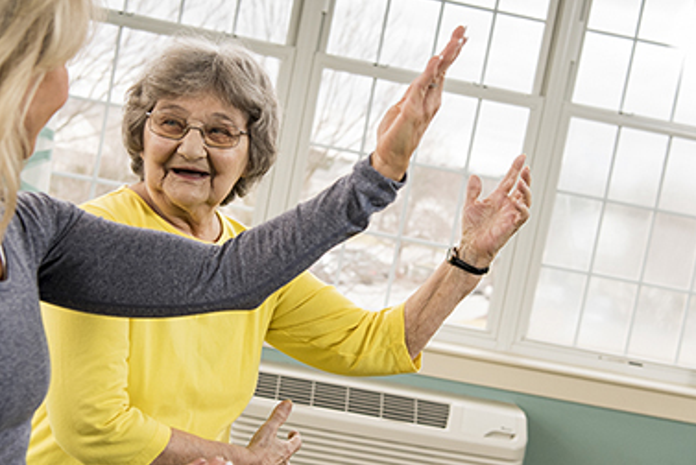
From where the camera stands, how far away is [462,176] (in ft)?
10.6

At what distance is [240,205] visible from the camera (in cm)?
330

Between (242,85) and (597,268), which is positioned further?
(597,268)

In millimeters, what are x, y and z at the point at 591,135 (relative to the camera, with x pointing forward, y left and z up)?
(3239, -1034, 410)

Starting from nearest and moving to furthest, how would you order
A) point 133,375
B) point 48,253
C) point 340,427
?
point 48,253
point 133,375
point 340,427

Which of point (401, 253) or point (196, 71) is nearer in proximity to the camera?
point (196, 71)

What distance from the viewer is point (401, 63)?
3215 mm

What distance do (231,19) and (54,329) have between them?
2349 mm

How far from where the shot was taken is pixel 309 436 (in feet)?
9.32

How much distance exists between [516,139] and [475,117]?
0.20 metres

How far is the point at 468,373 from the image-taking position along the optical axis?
3.08m

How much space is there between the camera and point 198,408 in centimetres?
117

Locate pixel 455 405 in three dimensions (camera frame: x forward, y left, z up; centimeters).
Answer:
(291, -41, -66)

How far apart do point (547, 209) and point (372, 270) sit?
2.56 feet

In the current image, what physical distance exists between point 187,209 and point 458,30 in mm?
528

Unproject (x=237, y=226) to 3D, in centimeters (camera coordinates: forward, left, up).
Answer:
(145, 21, 1)

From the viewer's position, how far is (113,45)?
3179mm

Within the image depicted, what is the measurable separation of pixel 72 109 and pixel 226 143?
83.9 inches

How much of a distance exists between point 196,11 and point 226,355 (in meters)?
2.31

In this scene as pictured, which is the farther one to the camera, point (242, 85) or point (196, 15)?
point (196, 15)

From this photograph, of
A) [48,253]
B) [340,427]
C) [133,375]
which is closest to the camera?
[48,253]

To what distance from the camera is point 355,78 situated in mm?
3212

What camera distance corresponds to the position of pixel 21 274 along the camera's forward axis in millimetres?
740
